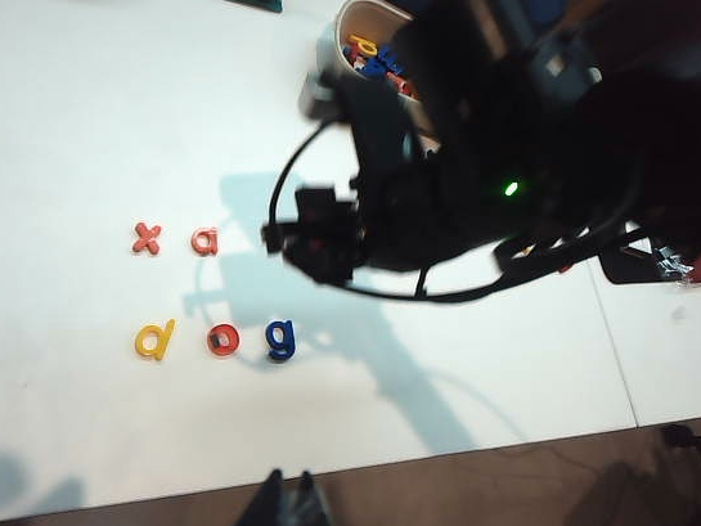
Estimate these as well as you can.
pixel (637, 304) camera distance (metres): 0.690
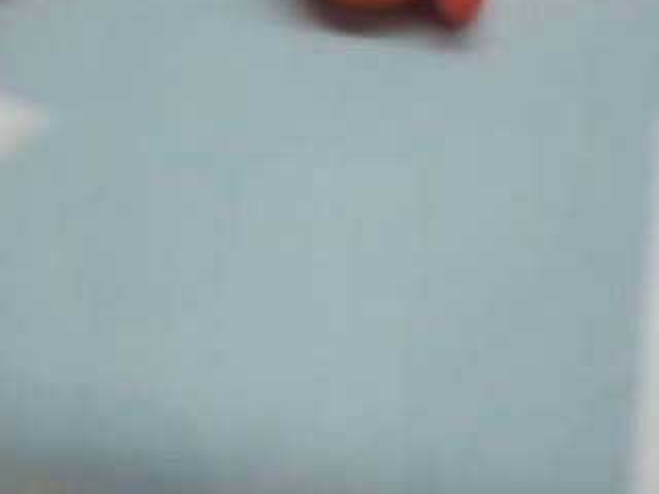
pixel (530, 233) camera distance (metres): 0.095
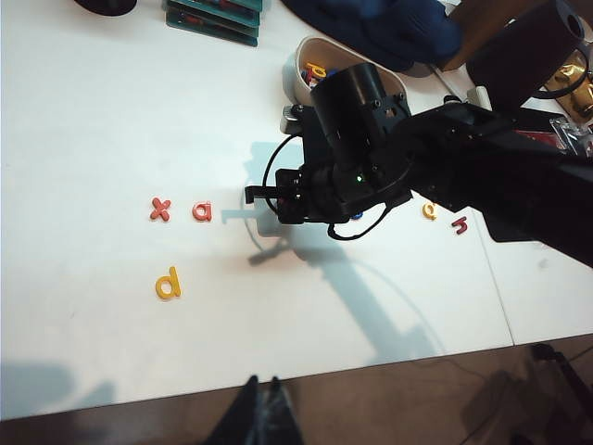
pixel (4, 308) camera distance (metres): 0.376
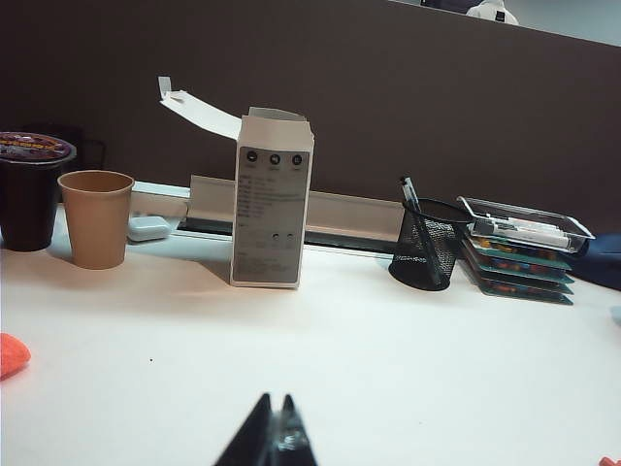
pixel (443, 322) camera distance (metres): 0.498
